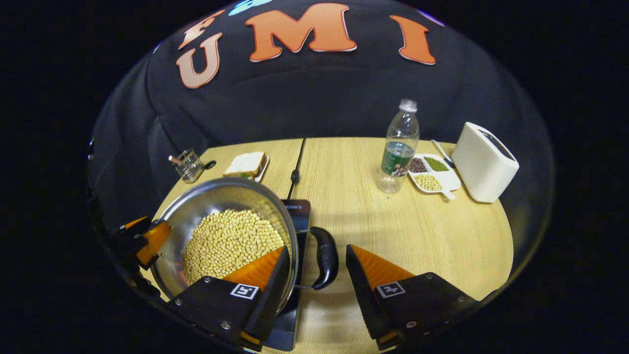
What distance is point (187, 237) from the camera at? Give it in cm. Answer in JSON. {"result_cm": 22.5}
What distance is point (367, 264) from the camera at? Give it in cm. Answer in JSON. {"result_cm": 10.8}
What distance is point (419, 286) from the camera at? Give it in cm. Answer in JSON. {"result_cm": 6.2}
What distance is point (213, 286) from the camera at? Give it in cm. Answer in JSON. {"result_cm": 6.6}
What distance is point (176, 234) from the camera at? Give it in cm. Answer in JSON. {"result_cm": 21.0}
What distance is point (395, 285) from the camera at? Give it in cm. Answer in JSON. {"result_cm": 6.9}
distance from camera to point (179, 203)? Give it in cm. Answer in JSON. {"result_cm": 21.8}
